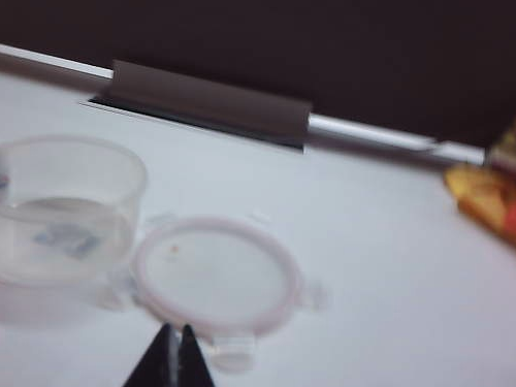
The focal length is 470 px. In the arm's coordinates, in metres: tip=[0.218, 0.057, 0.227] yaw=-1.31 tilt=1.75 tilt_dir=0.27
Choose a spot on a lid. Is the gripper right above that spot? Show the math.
Lid: at (217, 276)
Going straight down, the gripper lands: below the image
Offset right in the image ≈ 0.022 m
Offset up in the image ≈ 0.286 m
Image right, in the arm's axes = (cos(yaw), sin(yaw)) = (cos(-1.31), sin(-1.31)) = (0.258, -0.966)
Image up, in the arm's axes = (-sin(yaw), cos(yaw)) = (0.966, 0.258)
Move = offset right × image right + offset up × image up = 0.022 × (0.258, -0.966) + 0.286 × (0.966, 0.258) = (0.282, 0.053) m
New position = tip + move = (0.218, 0.057) + (0.282, 0.053) = (0.500, 0.110) m
Length of the move = √(0.282² + 0.053²) = 0.287 m
Lined up (within 0.02 m)? 0.287 ≥ 0.02, so no
